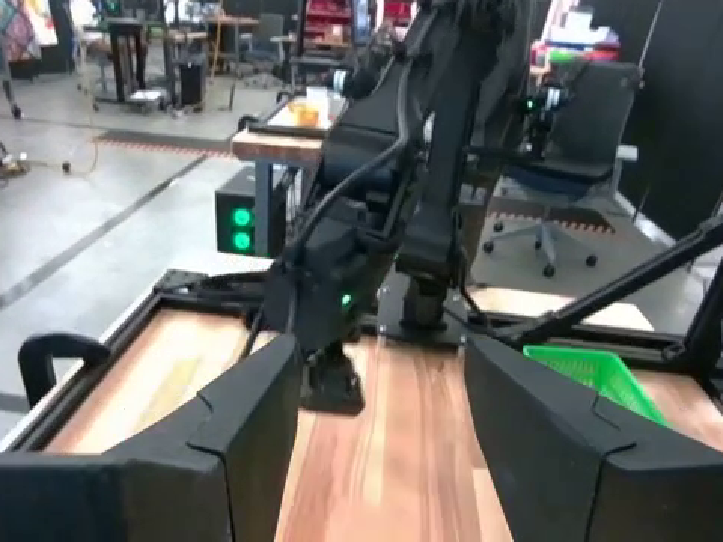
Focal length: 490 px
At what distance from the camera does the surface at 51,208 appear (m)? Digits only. 3.00
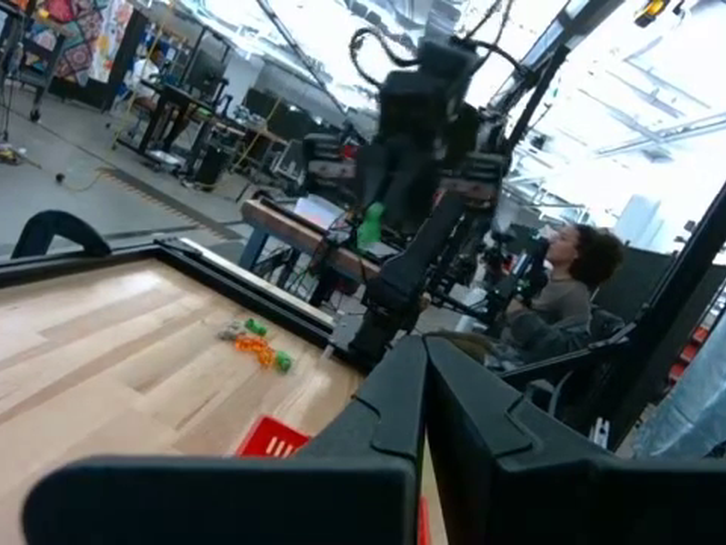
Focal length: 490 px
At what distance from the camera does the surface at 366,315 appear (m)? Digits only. 0.77
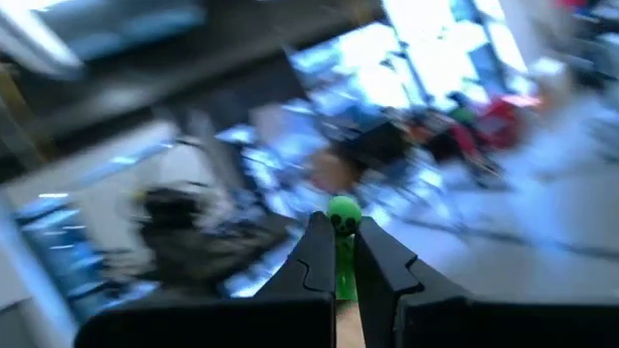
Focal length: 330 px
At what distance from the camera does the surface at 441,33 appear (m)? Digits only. 3.99
